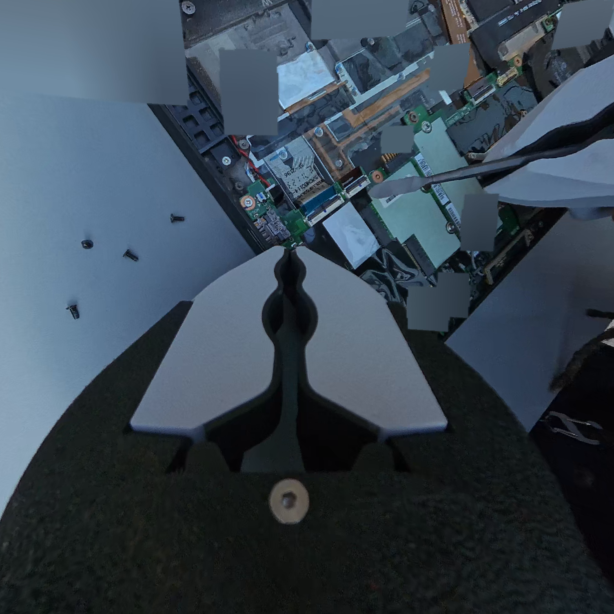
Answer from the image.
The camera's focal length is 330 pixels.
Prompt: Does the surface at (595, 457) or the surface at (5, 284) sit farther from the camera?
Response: the surface at (595, 457)

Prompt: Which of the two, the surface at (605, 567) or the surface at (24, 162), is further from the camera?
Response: the surface at (605, 567)

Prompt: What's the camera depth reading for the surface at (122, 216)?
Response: 13.3cm

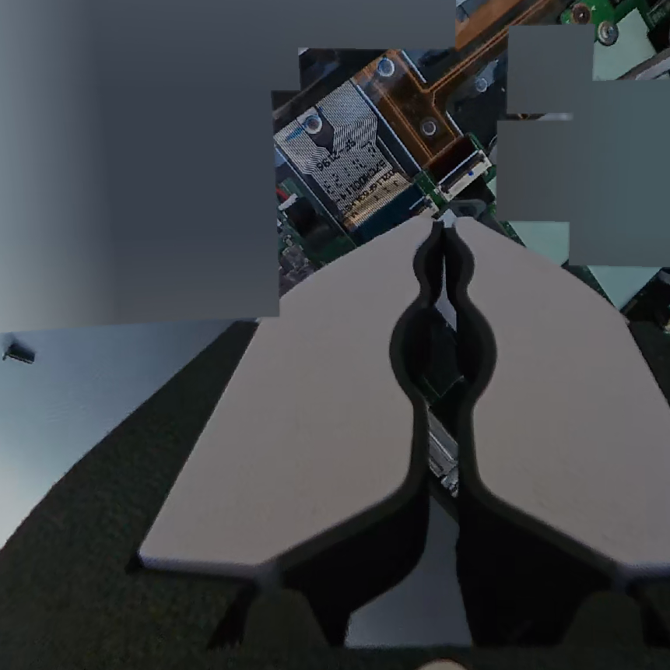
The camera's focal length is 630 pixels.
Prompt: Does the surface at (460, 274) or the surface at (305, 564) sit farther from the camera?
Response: the surface at (460, 274)

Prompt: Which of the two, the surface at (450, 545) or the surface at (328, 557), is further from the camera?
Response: the surface at (450, 545)

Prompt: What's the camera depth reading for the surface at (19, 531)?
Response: 7.6cm

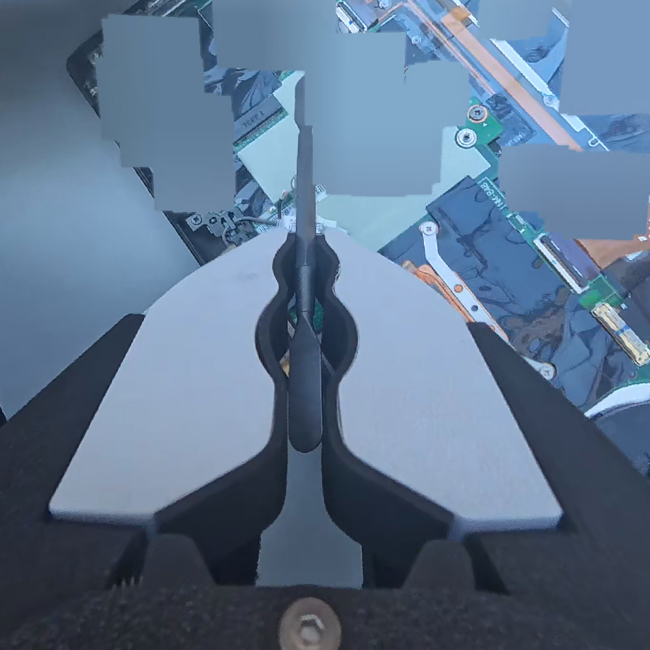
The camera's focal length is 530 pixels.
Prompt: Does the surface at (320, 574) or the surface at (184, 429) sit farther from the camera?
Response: the surface at (320, 574)

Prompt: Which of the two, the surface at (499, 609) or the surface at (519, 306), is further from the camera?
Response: the surface at (519, 306)

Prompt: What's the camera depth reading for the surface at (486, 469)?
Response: 7.3cm

